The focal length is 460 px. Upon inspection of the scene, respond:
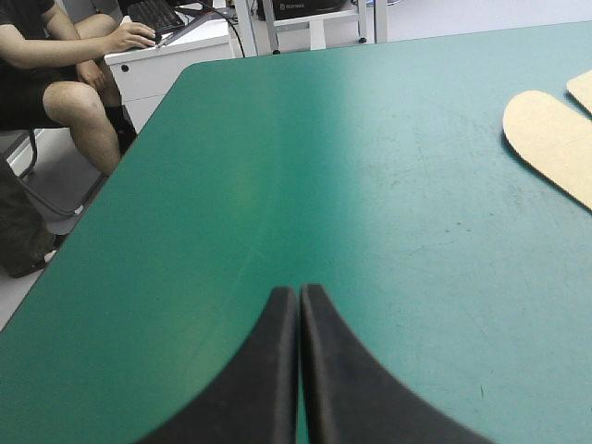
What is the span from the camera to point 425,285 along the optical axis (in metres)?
0.336

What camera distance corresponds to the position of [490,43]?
647 mm

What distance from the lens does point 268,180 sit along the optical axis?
1.535ft

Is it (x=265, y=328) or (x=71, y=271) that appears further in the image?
(x=71, y=271)

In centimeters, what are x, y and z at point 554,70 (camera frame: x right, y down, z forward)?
(31.7, -15.6, 55.9)

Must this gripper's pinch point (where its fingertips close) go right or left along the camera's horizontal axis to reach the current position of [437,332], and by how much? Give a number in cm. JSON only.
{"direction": "right", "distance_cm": 9.5}

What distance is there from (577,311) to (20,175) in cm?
223.1

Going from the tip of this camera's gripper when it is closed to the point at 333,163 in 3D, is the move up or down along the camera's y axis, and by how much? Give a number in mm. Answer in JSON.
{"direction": "up", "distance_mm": 69}

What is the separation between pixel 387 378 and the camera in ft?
0.247

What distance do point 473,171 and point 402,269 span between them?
14.2cm

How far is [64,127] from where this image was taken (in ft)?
4.705

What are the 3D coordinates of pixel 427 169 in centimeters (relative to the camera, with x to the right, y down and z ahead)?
(13.1, -2.9, 44.4)

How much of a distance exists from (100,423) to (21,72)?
143.4cm

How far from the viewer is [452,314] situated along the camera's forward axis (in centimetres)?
31.4

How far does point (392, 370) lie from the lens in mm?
290

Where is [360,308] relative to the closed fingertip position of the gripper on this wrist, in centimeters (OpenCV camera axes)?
(4.7, 4.7, 20.9)

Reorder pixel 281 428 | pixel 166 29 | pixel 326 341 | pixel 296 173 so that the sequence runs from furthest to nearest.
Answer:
1. pixel 166 29
2. pixel 296 173
3. pixel 326 341
4. pixel 281 428

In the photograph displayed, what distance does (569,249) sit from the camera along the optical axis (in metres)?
0.344

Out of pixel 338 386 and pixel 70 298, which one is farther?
pixel 70 298

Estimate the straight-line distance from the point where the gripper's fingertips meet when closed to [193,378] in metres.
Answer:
0.216

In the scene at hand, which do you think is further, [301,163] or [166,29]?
[166,29]

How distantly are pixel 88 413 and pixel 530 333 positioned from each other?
288 mm

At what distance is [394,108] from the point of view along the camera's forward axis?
544 millimetres

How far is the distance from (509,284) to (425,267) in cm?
5.8

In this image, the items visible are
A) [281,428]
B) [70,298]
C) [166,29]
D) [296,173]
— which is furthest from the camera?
[166,29]

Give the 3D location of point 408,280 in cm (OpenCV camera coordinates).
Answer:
(8.6, 6.1, 34.2)

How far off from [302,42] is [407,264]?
100.74 inches
